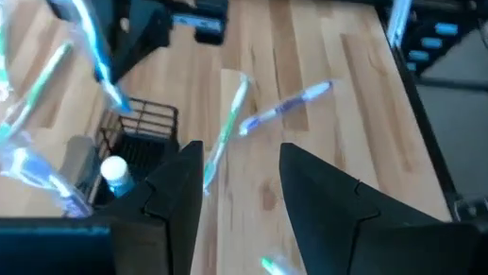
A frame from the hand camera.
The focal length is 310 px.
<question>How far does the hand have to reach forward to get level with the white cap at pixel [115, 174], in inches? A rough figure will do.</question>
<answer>~6 in.</answer>
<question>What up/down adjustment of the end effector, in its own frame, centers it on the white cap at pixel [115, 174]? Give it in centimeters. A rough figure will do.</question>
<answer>10 cm down.</answer>
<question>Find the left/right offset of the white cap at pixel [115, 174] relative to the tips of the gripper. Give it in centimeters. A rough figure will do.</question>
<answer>10 cm left.</answer>
